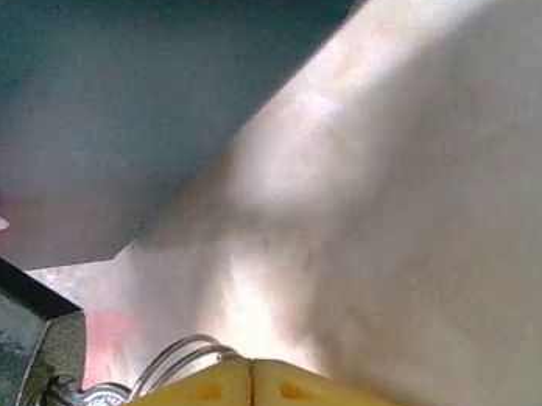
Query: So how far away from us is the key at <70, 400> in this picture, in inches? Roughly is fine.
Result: 4
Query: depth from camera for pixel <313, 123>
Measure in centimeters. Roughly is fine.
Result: 9
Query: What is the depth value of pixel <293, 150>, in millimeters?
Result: 100
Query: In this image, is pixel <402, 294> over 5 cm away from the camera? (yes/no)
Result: yes
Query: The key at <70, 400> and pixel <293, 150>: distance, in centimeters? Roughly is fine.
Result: 5
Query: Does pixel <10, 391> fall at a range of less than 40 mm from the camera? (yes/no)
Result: no
